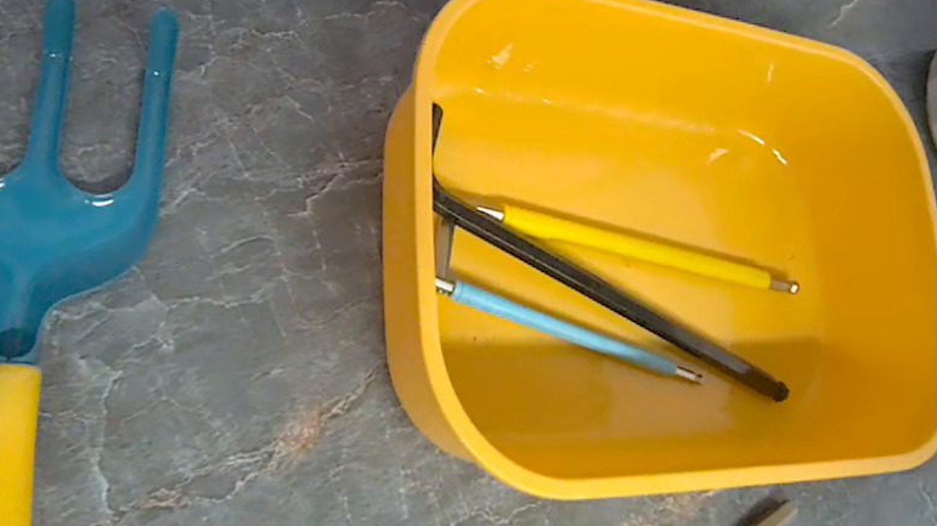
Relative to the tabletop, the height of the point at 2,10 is 0.000 metres.
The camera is 0.282 metres above the tabletop.
